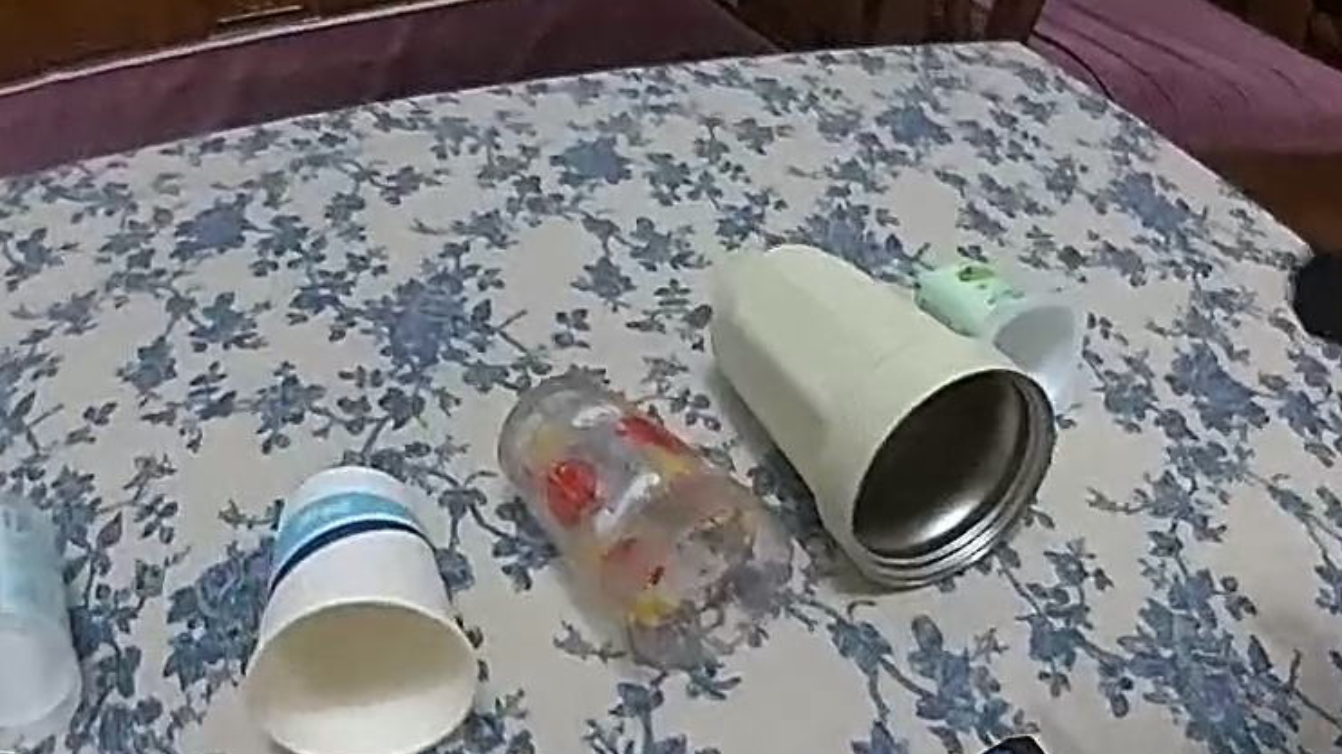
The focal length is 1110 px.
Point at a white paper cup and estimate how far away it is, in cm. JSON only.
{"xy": [364, 671], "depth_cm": 33.6}
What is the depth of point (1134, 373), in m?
0.485
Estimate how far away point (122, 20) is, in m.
1.266
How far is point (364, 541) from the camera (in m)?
0.346
